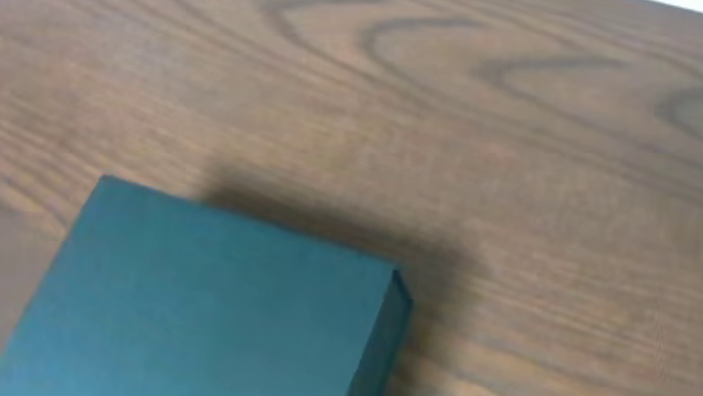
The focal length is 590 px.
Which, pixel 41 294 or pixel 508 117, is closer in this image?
pixel 41 294

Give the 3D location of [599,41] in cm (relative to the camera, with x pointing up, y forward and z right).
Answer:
(12.2, 45.3, 19.4)

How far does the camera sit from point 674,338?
0.349 meters

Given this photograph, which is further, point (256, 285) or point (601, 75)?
point (601, 75)

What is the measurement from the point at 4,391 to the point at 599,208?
38.2 cm

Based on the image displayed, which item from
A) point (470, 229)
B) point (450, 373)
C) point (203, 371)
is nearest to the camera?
point (203, 371)

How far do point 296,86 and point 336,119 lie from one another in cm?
4.8

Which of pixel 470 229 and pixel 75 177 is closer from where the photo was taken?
pixel 470 229

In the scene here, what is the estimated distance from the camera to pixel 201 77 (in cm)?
51.9

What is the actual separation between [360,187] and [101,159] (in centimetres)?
21.7

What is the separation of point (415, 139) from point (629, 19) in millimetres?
195

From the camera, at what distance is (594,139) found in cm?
41.9

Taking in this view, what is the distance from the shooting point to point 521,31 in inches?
18.55

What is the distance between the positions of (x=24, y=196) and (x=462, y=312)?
0.363 meters

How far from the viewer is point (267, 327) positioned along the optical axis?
323mm

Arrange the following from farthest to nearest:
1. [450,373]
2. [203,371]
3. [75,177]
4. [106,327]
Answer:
1. [75,177]
2. [450,373]
3. [106,327]
4. [203,371]

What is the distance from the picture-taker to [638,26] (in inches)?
17.76

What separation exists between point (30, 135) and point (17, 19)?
13.5 cm

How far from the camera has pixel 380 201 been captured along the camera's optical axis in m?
0.435

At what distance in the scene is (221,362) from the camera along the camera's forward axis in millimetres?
320

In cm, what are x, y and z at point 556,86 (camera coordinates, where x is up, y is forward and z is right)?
(8.5, 44.4, 15.6)

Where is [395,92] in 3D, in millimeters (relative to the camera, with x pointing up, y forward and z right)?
(83, 472, 36)

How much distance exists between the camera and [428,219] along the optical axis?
420mm
